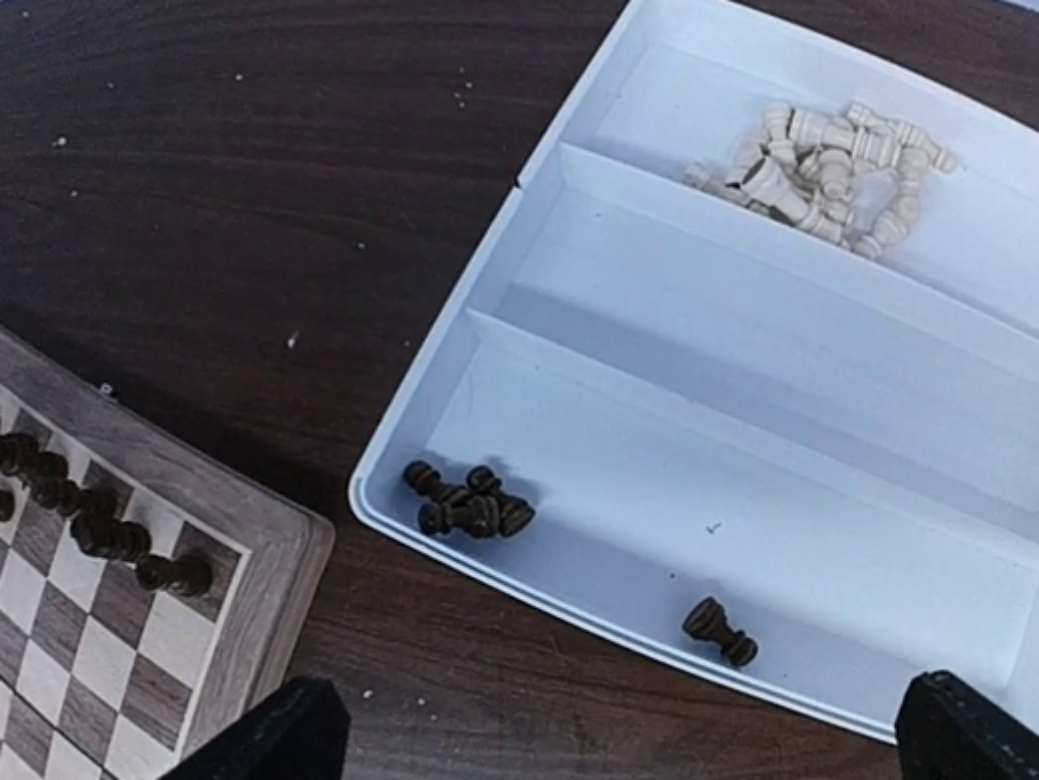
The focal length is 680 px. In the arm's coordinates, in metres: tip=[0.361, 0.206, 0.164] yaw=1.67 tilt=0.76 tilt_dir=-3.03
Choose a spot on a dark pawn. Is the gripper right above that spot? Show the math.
Dark pawn: at (707, 624)
Going straight down, the gripper lands at: (627, 653)
Error right in the image ~ 0.028 m
Error up in the image ~ 0.010 m
Image right, in the arm's axes = (cos(yaw), sin(yaw)) = (cos(1.67), sin(1.67)) = (-0.099, 0.995)
Image up, in the arm's axes = (-sin(yaw), cos(yaw)) = (-0.995, -0.099)
Move = error right * image right + error up * image up = 0.028 * (-0.099, 0.995) + 0.010 * (-0.995, -0.099) = (-0.013, 0.027) m
Target = tip + move = (0.361, 0.206) + (-0.013, 0.027) = (0.348, 0.233) m
Distance to move = sqrt((-0.013)**2 + 0.027**2) = 0.030 m
Lined up (within 0.02 m)? 0.030 >= 0.02, so no
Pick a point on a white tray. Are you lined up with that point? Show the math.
White tray: at (871, 454)
Going straight down, the gripper lands at: (627, 653)
Error right in the image ~ 0.100 m
Error up in the image ~ 0.072 m
Image right, in the arm's axes = (cos(yaw), sin(yaw)) = (cos(1.67), sin(1.67)) = (-0.099, 0.995)
Image up, in the arm's axes = (-sin(yaw), cos(yaw)) = (-0.995, -0.099)
Move = error right * image right + error up * image up = 0.100 * (-0.099, 0.995) + 0.072 * (-0.995, -0.099) = (-0.082, 0.092) m
Target = tip + move = (0.361, 0.206) + (-0.082, 0.092) = (0.279, 0.298) m
Distance to move = sqrt((-0.082)**2 + 0.092**2) = 0.123 m
Lined up (within 0.02 m)? 0.123 >= 0.02, so no
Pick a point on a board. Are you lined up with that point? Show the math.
Board: at (95, 678)
Going straight down, the gripper lands at: (627, 653)
Error right in the image ~ -0.217 m
Error up in the image ~ -0.031 m
Image right, in the arm's axes = (cos(yaw), sin(yaw)) = (cos(1.67), sin(1.67)) = (-0.099, 0.995)
Image up, in the arm's axes = (-sin(yaw), cos(yaw)) = (-0.995, -0.099)
Move = error right * image right + error up * image up = -0.217 * (-0.099, 0.995) + (-0.031) * (-0.995, -0.099) = (0.052, -0.213) m
Target = tip + move = (0.361, 0.206) + (0.052, -0.213) = (0.413, -0.007) m
Distance to move = sqrt(0.052**2 + (-0.213)**2) = 0.219 m
Lined up (within 0.02 m)? 0.219 >= 0.02, so no
